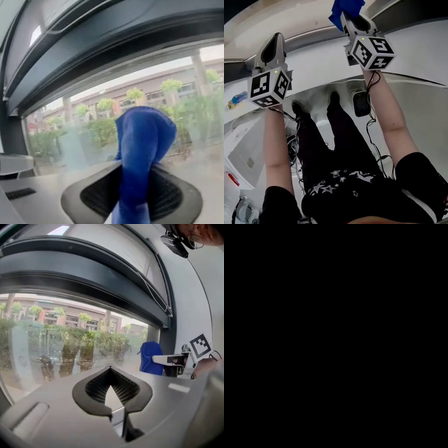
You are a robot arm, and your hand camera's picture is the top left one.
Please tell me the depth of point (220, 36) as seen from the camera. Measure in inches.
3.7 in.

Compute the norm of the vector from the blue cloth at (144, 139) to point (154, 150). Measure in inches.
0.6 in.

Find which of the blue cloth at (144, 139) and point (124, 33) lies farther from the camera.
Point (124, 33).

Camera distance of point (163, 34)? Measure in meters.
0.128 m.

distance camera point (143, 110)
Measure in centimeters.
9.7 cm.

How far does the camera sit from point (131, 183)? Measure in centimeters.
7.7 cm.

